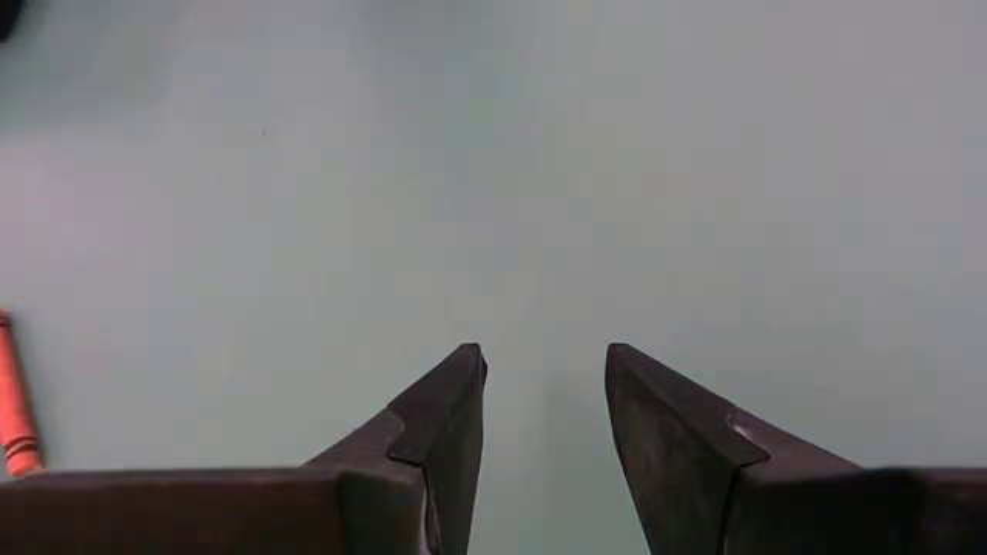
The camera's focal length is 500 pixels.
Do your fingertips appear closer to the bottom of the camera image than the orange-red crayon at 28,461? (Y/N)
N.
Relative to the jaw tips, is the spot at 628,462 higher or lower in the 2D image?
The spot at 628,462 is lower in the 2D image.
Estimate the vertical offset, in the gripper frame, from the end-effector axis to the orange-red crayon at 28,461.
Move the gripper 70 mm down.
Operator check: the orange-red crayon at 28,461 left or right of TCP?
The answer is left.
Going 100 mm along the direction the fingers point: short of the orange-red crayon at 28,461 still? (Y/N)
N.
